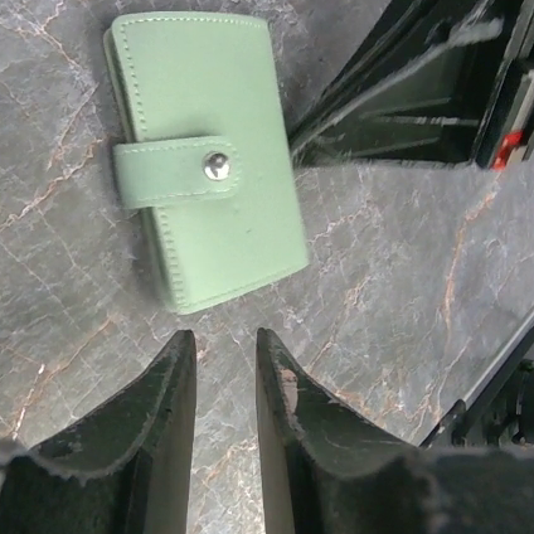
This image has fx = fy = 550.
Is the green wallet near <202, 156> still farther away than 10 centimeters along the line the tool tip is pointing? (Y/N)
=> N
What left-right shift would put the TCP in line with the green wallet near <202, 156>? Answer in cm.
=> Close to 0.8 centimeters left.
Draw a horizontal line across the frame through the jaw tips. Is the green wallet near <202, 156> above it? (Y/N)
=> Y.
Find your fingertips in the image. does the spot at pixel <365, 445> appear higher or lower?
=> In the image, the spot at pixel <365, 445> appears lower than the fingertips.
